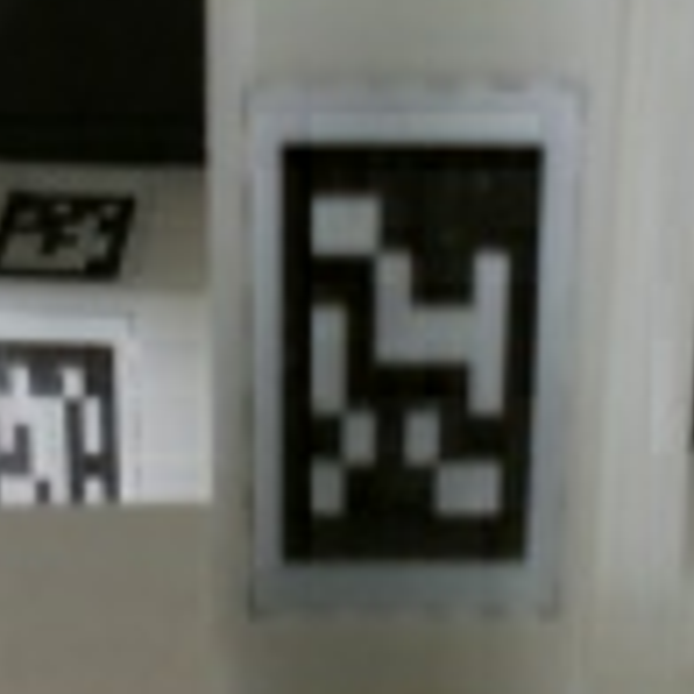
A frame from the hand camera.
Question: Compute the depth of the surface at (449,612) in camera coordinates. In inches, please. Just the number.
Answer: 3.5

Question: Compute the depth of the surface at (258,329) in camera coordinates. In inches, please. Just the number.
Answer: 3.4

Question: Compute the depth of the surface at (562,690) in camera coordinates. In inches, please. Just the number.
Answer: 3.6

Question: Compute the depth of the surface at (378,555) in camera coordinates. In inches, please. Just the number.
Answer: 3.5

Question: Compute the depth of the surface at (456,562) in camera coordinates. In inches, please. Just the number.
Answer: 3.5

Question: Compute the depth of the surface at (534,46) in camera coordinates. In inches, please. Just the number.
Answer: 3.2

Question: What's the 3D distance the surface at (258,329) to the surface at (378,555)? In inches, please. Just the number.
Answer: 0.6

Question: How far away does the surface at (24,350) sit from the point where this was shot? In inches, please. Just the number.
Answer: 6.1

